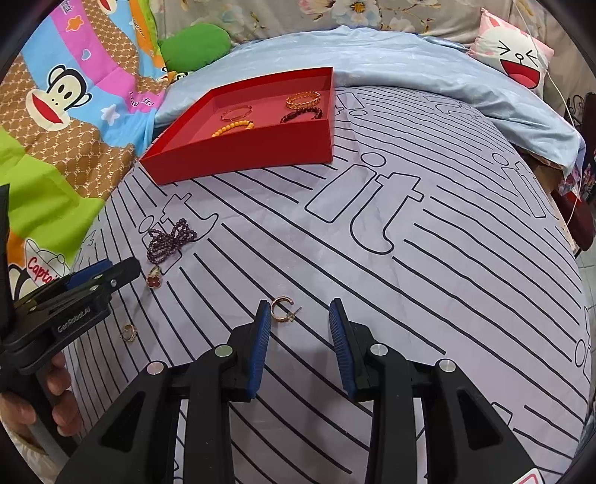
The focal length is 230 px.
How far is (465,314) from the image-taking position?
121 mm

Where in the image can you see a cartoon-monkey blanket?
[63,96]

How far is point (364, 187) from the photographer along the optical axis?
0.195 meters

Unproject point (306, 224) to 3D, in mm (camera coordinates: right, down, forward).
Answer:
(6, -21, 185)

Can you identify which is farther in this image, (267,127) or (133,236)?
(133,236)

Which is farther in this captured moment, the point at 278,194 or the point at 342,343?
the point at 278,194

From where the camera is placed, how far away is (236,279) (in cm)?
17.1

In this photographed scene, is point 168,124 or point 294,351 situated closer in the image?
point 294,351

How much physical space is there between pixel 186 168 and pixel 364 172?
20.2 cm

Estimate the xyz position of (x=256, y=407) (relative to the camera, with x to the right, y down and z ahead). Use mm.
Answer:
(-27, 98, 119)

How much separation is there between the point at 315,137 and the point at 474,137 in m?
0.226

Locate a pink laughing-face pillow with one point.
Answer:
[517,56]

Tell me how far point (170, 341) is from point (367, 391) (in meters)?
0.155

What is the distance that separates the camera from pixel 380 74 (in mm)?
308

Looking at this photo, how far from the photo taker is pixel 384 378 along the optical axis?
0.062 metres

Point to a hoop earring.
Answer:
[282,309]

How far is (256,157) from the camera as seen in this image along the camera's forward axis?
0.223 metres

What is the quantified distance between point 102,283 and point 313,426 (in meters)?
0.168

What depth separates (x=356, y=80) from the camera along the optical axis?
1.065 feet

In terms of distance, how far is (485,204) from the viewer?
0.160 m
